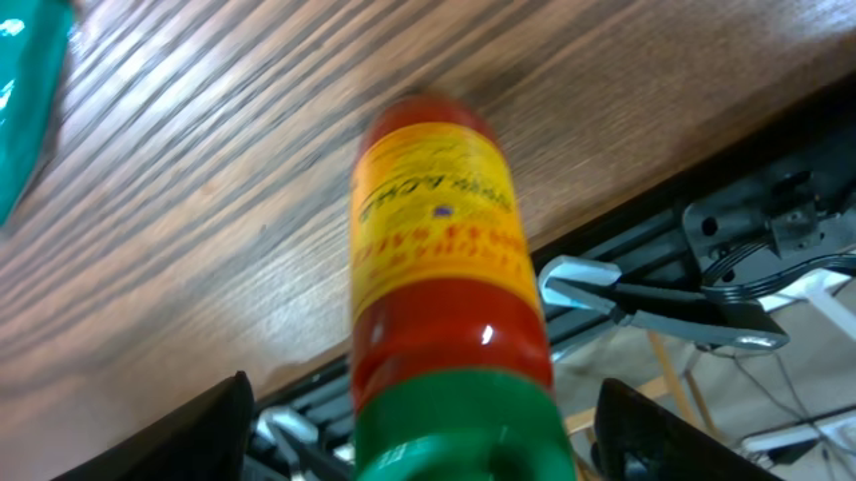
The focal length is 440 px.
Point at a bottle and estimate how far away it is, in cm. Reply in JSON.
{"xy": [459, 421], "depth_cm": 6.8}
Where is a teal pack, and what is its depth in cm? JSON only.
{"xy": [46, 19], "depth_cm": 15.7}
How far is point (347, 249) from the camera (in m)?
0.229
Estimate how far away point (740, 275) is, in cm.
21.3
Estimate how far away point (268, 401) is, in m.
0.290
